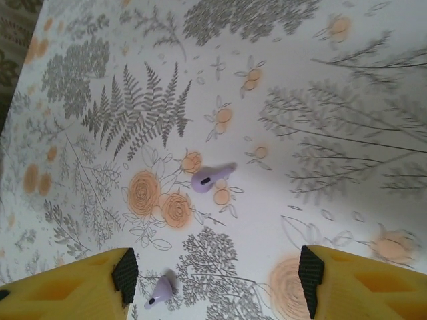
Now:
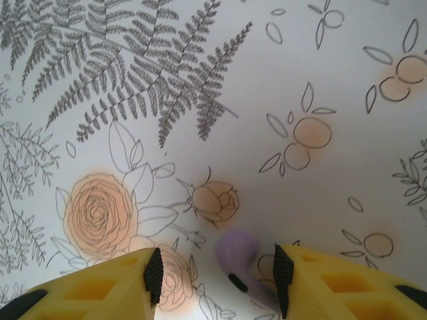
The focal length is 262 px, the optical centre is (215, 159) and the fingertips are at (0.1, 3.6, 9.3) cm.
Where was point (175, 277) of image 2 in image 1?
[181, 207]
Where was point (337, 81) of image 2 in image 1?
[228, 90]
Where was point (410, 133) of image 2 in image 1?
[260, 99]
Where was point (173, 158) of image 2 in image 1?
[170, 150]
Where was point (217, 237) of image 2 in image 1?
[195, 178]
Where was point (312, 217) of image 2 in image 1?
[231, 152]
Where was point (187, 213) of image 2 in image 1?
[181, 173]
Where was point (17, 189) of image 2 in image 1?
[103, 197]
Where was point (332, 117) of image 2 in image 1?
[230, 105]
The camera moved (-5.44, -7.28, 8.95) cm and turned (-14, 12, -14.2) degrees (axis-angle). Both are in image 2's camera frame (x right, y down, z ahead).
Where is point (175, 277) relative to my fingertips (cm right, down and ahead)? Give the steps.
In image 1: (181, 207)
Lens distortion: small
Without the rotation = (181, 207) rotated by (14, -12, 14.2) degrees = (120, 126)
Disparity in y = 126 − 277 = -151 px
Pixels from centre = 126 − 159 = -33 px
Depth = (focal length × move down − pixels from centre × move ahead) ÷ disparity = (262 × (-7.28) − (-33) × 8.95) ÷ (-151) = (-1907.36 − (-295.35)) ÷ (-151) = -1612.01 ÷ (-151) = 10.7 cm
Right of the camera = (x − centre x) × depth ÷ focal length = (175 − 215) × 10.7 ÷ 262 = -1.6 cm
Down from the camera = (y − centre y) × depth ÷ focal length = (277 − 159) × 10.7 ÷ 262 = 4.8 cm
Offset = (right, down, depth) − fingertips = (-1.6, 4.8, 10.7) − (0.1, 3.6, 9.3) = (-1.7, 1.2, 1.4) cm
Would the fingertips close on that exact spot? maybe
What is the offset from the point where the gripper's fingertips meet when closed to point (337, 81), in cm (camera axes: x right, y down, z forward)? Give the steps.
In image 1: (228, 90)
Lens distortion: small
Without the rotation = (228, 90) rotated by (14, -12, 14.2) degrees = (199, 14)
Disparity in x = 199 − 337 = -138 px
Pixels from centre = 199 − 215 = -16 px
Depth = (focal length × move right − pixels from centre × move ahead) ÷ disparity = (262 × (-5.44) − (-16) × 8.95) ÷ (-138) = (-1425.28 − (-143.2)) ÷ (-138) = -1282.08 ÷ (-138) = 9.3 cm
Right of the camera = (x − centre x) × depth ÷ focal length = (337 − 215) × 9.3 ÷ 262 = 4.3 cm
Down from the camera = (y − centre y) × depth ÷ focal length = (81 − 159) × 9.3 ÷ 262 = -2.8 cm
Offset = (right, down, depth) − fingertips = (4.3, -2.8, 9.3) − (0.1, 3.6, 9.3) = (4.2, -6.4, 0.0) cm
Would the fingertips close on that exact spot? no
